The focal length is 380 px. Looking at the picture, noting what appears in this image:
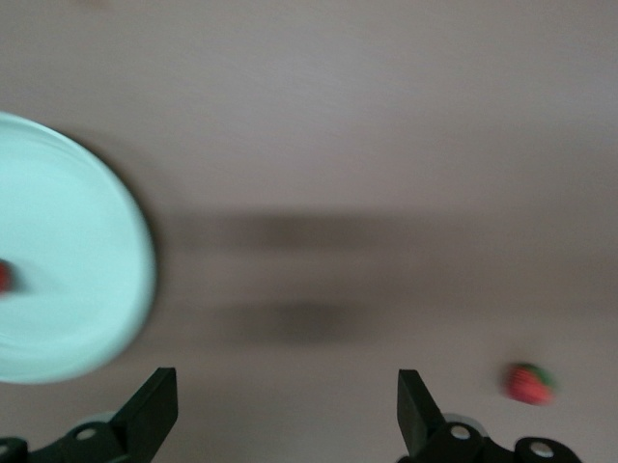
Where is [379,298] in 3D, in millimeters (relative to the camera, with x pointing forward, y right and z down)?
(312, 57, 52)

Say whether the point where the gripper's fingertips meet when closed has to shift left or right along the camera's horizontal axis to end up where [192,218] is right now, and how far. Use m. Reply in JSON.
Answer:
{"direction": "left", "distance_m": 0.083}

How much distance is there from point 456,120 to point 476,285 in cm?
13.6

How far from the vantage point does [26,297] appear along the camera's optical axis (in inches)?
11.58

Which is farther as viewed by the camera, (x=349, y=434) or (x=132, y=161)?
(x=349, y=434)

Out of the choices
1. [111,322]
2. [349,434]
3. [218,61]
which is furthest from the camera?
[349,434]

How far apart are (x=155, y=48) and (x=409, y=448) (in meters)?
0.287

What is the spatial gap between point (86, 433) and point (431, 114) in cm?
27.7

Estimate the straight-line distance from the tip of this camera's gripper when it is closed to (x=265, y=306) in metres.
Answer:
0.147

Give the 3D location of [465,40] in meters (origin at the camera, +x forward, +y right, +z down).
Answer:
(0.271, 0.112, -0.143)

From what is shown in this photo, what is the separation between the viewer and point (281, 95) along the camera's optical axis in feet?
0.900

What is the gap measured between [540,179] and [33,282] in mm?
410

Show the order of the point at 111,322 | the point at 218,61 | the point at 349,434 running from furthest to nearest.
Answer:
the point at 349,434 → the point at 111,322 → the point at 218,61

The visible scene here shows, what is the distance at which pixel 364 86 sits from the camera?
27.5cm

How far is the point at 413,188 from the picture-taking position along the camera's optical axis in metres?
0.293

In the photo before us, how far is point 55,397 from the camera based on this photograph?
31.9cm

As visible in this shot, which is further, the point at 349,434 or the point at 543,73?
the point at 349,434

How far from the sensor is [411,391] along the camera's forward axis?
0.130 m

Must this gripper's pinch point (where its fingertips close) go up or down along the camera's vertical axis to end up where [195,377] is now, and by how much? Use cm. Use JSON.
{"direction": "down", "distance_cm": 6.0}

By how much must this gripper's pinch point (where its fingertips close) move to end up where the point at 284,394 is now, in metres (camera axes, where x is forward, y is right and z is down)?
(0.163, -0.014, 0.078)

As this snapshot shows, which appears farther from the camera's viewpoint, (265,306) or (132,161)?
(265,306)

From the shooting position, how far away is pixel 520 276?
12.31 inches

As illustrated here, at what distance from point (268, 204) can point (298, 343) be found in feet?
0.398

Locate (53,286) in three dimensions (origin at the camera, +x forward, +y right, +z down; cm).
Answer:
(29.4, -20.5, 4.1)

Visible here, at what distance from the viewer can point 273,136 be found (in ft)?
0.920

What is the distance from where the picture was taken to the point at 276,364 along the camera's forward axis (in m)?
0.320

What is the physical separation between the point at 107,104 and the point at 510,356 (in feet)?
1.270
